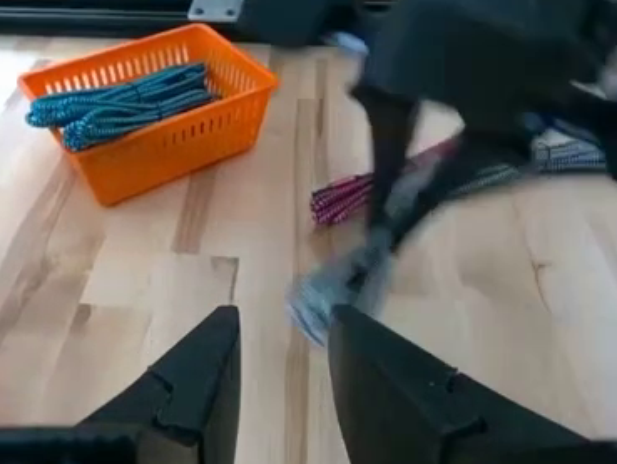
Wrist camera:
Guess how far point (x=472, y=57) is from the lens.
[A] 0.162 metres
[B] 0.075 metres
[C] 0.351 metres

A

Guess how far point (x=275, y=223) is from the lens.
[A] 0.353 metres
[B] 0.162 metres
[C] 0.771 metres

A

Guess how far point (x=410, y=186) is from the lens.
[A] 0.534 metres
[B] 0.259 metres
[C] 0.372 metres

B

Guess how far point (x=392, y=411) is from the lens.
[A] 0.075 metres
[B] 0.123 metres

A

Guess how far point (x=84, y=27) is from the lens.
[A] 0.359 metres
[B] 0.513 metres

B

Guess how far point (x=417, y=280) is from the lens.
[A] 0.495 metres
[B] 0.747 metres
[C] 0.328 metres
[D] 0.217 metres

C

